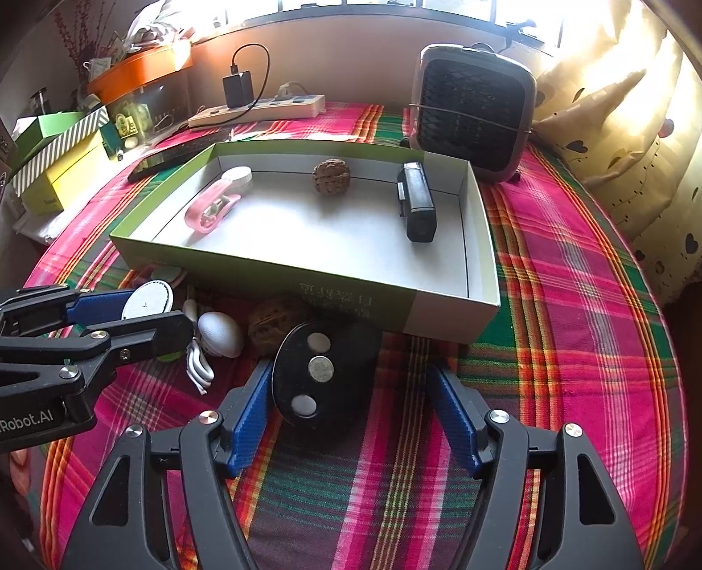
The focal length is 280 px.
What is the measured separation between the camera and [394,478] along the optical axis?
0.299 feet

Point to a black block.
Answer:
[416,201]

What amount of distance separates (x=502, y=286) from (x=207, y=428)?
171 mm

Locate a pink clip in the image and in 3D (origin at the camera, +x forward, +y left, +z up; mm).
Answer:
(211, 208), at (177, 102, 57)

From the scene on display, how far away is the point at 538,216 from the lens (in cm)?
21.0

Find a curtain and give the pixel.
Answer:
(621, 141)

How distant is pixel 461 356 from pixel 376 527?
91 mm

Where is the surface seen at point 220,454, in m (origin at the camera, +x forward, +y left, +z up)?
(0.060, 0.037, -0.048)

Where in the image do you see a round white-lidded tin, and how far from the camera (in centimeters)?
[147, 301], 10.8 centimeters

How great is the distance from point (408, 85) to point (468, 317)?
497 millimetres

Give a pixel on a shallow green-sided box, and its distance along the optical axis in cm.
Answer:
(482, 243), 13.8 cm

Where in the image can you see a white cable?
(197,364)

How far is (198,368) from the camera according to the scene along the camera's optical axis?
0.099m

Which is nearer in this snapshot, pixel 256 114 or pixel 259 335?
pixel 259 335

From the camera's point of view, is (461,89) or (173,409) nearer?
(173,409)

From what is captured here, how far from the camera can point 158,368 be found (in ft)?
0.388

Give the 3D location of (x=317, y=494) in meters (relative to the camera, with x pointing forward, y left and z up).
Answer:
(0.087, 0.014, -0.085)

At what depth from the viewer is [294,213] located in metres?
0.195

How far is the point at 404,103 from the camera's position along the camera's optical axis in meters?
0.439

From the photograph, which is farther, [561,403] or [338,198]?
[338,198]

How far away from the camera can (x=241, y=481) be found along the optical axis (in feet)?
0.288

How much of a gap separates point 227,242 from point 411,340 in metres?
0.137

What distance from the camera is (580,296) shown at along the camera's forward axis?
15.0 centimetres
